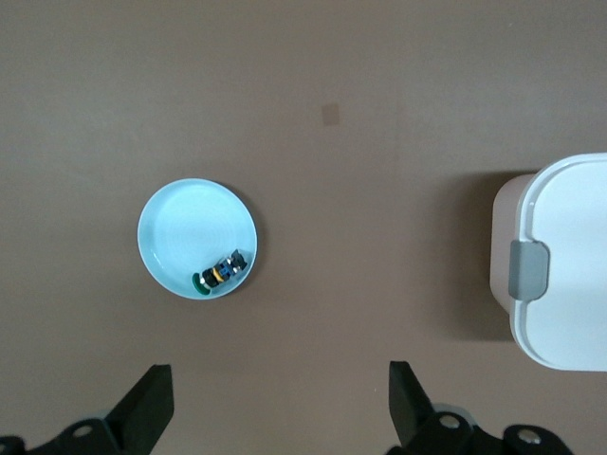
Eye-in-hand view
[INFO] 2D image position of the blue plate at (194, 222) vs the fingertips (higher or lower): Higher.
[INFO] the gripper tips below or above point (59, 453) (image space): Above.
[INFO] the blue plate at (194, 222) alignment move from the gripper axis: Left 0.161 meters, then up 0.041 meters.
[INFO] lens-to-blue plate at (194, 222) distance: 0.562 meters.
